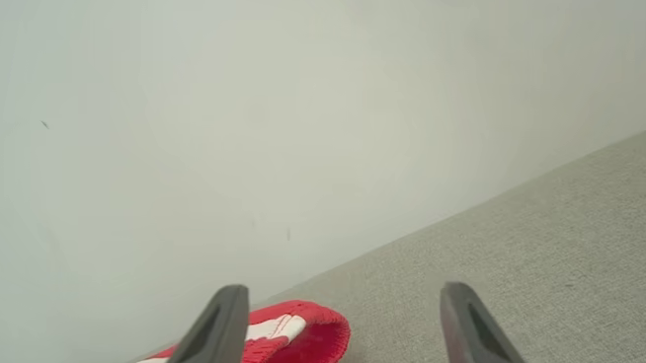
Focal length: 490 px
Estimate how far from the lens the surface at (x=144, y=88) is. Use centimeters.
55.7 centimetres
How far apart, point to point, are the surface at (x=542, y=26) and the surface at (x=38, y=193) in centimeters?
60.0 centimetres
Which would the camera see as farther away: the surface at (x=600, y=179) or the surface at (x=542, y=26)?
the surface at (x=542, y=26)
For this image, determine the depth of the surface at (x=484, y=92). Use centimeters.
55.2 centimetres
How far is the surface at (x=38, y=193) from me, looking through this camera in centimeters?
58.9 centimetres
